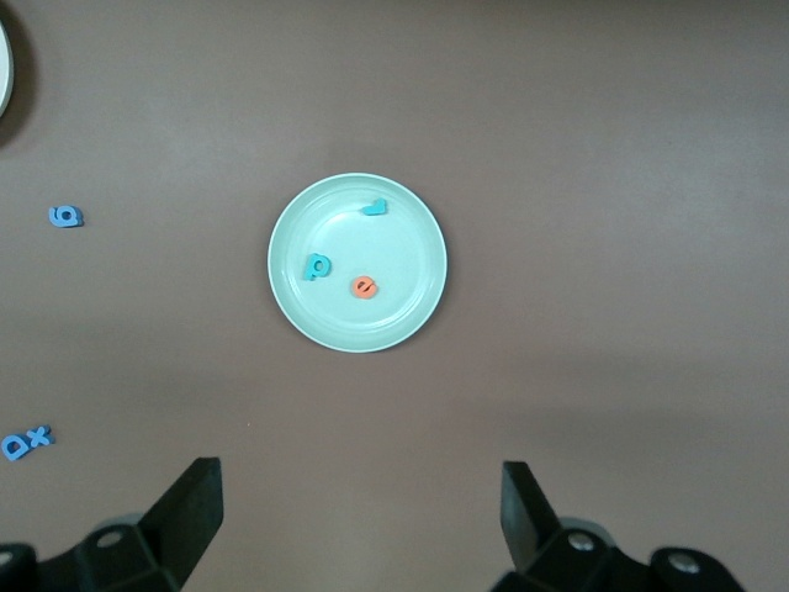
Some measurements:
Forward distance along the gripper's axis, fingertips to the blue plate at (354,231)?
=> 39.1 centimeters.
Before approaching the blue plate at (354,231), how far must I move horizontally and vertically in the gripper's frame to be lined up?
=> Left 3.4 centimeters, up 9.1 centimeters.
